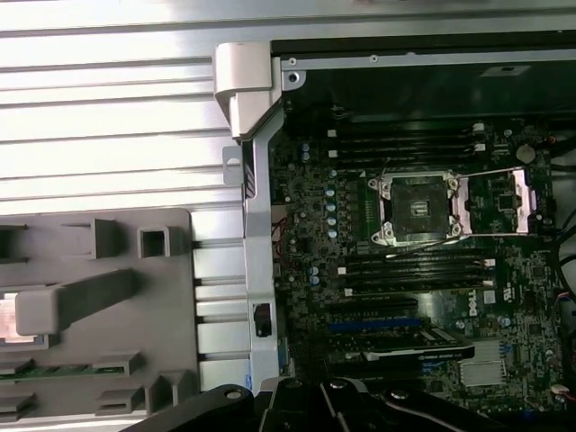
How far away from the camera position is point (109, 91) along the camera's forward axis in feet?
1.26

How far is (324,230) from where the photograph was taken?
0.36m

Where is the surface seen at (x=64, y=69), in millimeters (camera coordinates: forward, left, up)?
(384, 241, 163)

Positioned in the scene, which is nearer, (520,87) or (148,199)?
(520,87)

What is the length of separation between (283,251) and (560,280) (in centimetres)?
28.4

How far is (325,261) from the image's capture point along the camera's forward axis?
0.36m

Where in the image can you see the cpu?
[10,316]

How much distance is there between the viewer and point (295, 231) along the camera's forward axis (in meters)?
0.36

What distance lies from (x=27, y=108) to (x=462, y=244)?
19.01 inches

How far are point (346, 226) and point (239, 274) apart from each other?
12.3cm

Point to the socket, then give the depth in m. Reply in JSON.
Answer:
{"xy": [418, 207], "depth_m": 0.363}

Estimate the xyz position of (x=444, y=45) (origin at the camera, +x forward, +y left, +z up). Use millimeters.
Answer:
(216, -97, 107)

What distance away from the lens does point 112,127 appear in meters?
0.38

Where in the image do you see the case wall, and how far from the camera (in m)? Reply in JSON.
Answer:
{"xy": [256, 221], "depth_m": 0.220}

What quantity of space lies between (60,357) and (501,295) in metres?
0.46

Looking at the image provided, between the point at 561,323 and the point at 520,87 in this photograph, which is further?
the point at 561,323

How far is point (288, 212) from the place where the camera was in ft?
1.19

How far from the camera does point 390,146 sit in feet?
1.20

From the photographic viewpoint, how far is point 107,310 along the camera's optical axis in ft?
1.22
